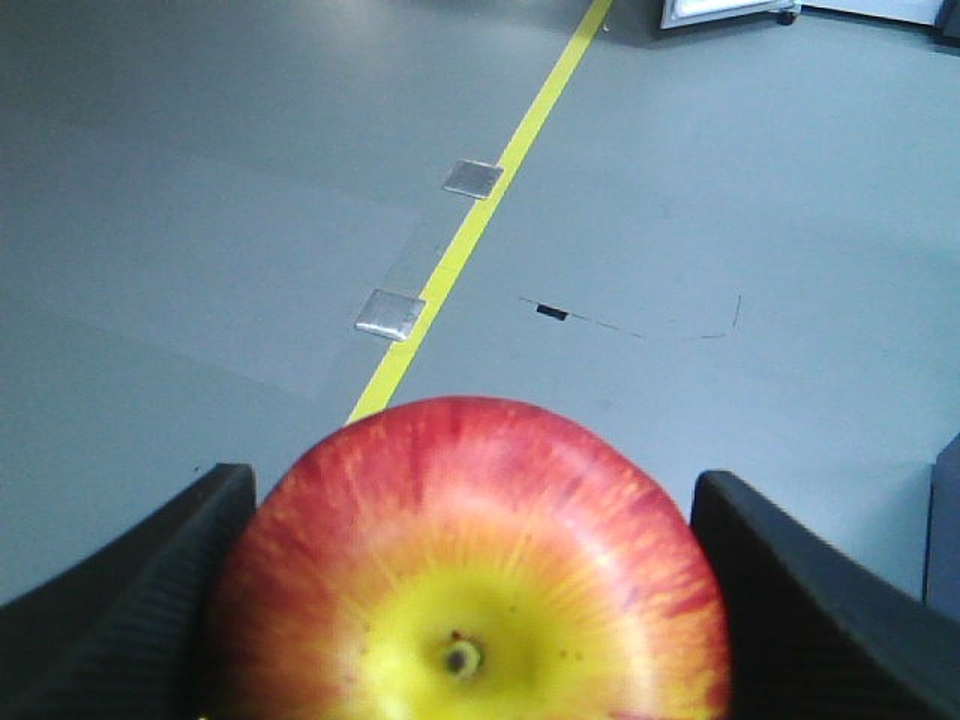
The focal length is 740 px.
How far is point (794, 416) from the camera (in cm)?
132.5
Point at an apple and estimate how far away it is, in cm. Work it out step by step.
Location: (461, 558)
Edges: (227, 558), (704, 558)
Size in the image = 704 - 227 = 477 px
Actual size ≈ 6.7 cm
Depth = focal length · actual size / size in the image = 740 · 6.7 / 477 = 10.4 cm
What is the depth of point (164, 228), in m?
1.720
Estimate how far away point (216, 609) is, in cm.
10.1
